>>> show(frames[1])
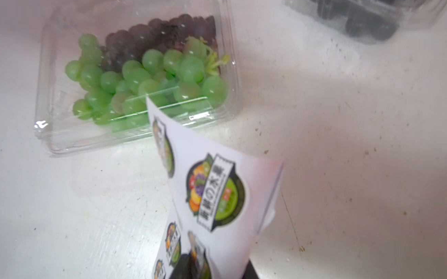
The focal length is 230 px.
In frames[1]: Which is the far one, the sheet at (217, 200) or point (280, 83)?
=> point (280, 83)
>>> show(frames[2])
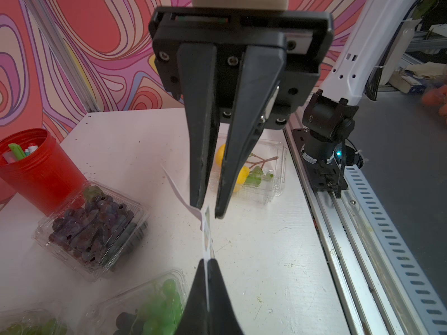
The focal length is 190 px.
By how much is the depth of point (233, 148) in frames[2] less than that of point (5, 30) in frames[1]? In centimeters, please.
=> 23.9 cm
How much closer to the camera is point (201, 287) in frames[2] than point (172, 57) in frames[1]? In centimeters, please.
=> 10.6 cm
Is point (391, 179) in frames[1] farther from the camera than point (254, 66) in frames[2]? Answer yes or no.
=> yes
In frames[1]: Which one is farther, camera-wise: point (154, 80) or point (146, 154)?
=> point (146, 154)
